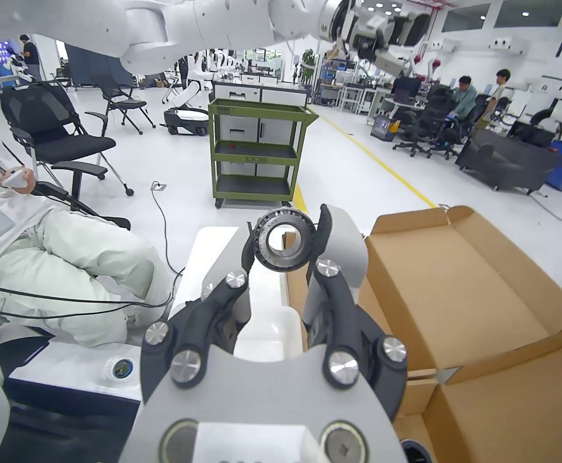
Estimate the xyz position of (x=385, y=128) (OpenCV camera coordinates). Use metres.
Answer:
(1.834, -1.538, 3.343)

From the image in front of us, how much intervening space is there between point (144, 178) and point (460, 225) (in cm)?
223.5

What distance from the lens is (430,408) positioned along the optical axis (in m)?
0.274

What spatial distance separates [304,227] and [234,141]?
169.8cm

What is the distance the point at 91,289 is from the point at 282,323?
1.821 feet

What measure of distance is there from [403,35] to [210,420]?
53.3 cm

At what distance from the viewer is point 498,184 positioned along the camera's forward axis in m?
2.237

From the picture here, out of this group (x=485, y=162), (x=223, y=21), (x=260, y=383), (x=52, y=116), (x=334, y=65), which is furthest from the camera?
(x=334, y=65)

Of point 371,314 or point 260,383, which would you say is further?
point 371,314

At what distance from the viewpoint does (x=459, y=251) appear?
0.431 metres

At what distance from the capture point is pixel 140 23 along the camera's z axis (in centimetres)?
33.9

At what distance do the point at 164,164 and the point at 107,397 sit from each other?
2141 mm

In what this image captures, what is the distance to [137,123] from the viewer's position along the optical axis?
3.117m

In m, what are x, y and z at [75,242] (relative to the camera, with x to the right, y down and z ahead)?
(-0.607, 0.063, 0.616)

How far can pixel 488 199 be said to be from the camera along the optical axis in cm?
215.5

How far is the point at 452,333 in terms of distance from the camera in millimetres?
319

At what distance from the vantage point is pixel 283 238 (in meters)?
0.521

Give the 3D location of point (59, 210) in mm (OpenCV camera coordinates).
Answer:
(-726, -40, 676)

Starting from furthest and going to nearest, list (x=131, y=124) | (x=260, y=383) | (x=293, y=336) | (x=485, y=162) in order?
(x=131, y=124), (x=485, y=162), (x=293, y=336), (x=260, y=383)

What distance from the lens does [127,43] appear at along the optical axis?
1.109 ft

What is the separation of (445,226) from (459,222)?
0.098 ft

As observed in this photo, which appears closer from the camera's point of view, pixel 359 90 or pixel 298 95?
pixel 298 95

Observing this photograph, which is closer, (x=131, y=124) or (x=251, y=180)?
(x=251, y=180)
